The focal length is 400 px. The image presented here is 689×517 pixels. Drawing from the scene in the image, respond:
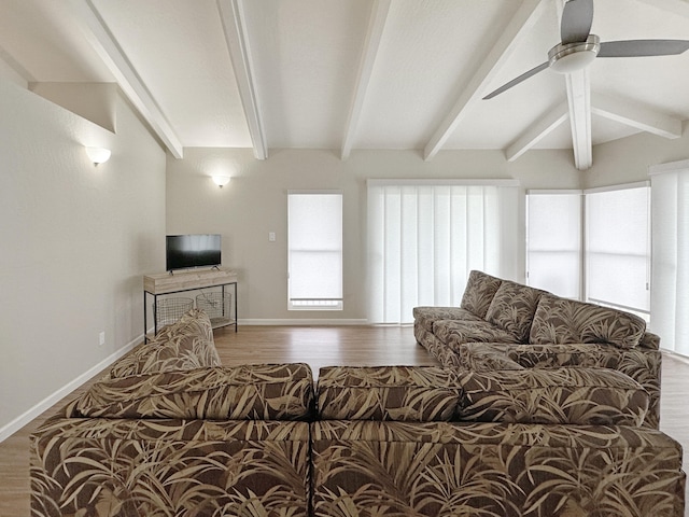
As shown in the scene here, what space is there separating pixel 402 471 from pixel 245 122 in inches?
191

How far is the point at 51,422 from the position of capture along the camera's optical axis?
126 cm

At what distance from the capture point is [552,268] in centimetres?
604

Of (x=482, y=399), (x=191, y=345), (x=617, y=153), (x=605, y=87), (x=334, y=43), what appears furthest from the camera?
(x=617, y=153)

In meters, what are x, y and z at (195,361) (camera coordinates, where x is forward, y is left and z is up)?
(1.94, 0.73, -0.50)

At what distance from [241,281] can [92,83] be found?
299cm

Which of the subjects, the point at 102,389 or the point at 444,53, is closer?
the point at 102,389

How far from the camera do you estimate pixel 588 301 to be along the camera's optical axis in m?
5.87

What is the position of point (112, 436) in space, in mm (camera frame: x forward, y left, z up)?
(1211, 704, -541)

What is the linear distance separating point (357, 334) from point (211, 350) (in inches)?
127

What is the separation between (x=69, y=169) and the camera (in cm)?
342

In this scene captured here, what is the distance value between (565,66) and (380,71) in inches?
78.6

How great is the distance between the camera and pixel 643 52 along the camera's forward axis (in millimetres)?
2449

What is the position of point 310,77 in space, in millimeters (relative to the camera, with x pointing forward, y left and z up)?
(4156, 353, 1890)

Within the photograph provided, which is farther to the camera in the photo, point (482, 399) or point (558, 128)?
point (558, 128)

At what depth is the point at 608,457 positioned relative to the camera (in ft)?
3.91

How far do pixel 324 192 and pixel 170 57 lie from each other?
2.61 m

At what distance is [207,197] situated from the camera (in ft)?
19.1

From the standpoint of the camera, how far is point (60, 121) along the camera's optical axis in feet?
10.8

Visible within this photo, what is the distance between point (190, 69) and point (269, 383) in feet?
12.5

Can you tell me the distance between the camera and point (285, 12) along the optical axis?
327cm

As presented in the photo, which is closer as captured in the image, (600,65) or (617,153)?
(600,65)

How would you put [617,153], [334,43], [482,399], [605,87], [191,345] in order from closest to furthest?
1. [482,399]
2. [191,345]
3. [334,43]
4. [605,87]
5. [617,153]
